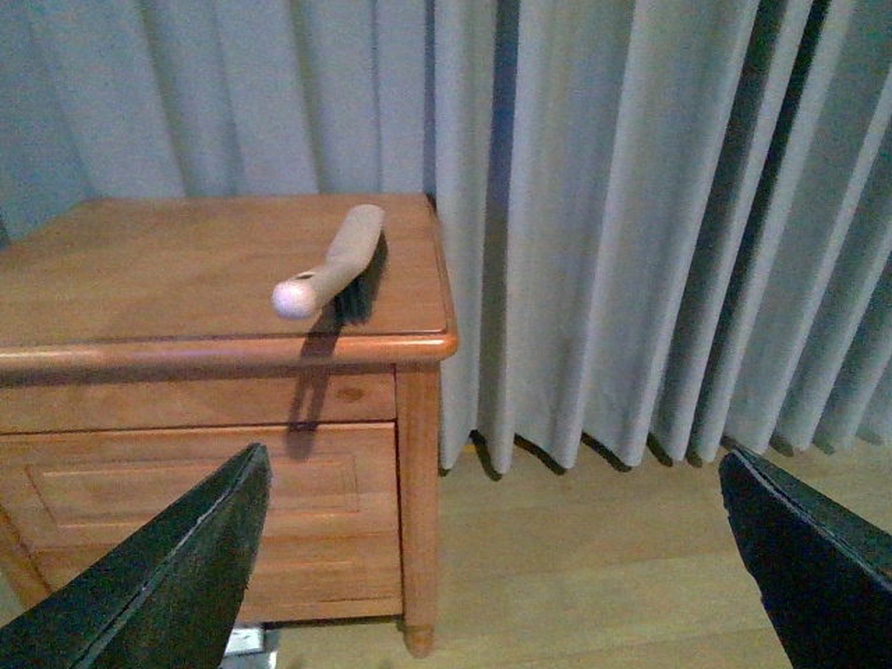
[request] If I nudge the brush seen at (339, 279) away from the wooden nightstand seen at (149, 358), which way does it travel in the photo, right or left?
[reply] Right
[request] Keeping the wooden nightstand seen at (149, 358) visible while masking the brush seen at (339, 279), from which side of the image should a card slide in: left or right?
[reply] Right
